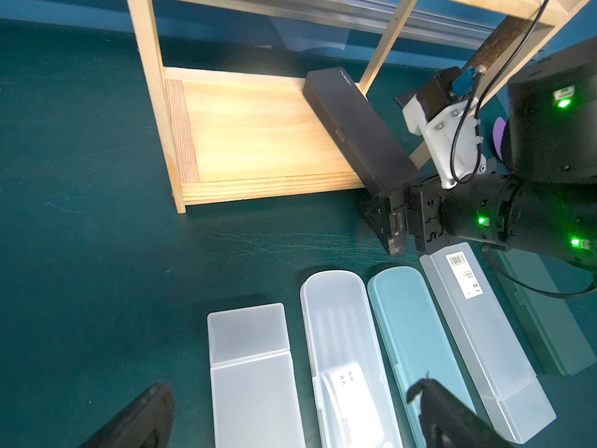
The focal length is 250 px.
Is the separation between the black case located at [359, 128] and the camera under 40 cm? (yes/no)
Yes.

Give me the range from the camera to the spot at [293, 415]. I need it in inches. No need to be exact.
Maybe 8 in.

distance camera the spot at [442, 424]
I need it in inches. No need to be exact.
The spot at [442, 424] sits about 3 in away.

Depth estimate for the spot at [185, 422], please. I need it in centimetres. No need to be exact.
I'd say 20 cm.

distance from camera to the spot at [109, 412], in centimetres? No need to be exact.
Its depth is about 19 cm.

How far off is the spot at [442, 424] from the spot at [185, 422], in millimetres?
Close to 207 mm.

